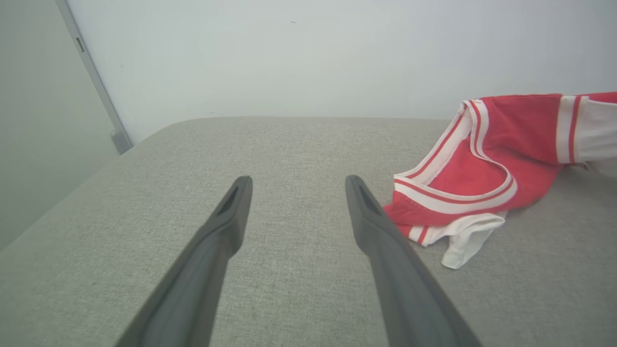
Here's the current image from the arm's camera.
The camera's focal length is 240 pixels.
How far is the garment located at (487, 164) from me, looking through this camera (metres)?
It's roughly 0.242m from the lens.

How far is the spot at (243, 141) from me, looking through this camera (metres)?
It's roughly 0.395m from the lens.

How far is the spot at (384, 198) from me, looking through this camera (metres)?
It's roughly 0.258m from the lens.

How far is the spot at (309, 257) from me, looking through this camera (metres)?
It's roughly 0.209m from the lens.

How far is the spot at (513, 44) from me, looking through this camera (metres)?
It's roughly 0.519m from the lens.

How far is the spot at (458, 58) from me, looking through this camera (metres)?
It's roughly 0.552m from the lens.

